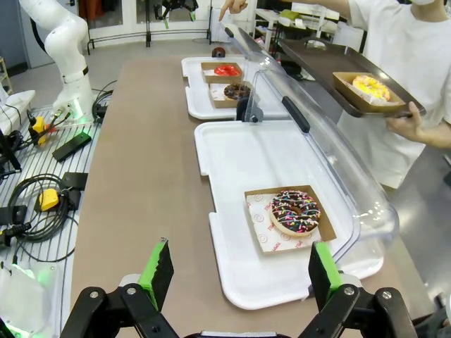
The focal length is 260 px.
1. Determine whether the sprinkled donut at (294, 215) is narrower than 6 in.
yep
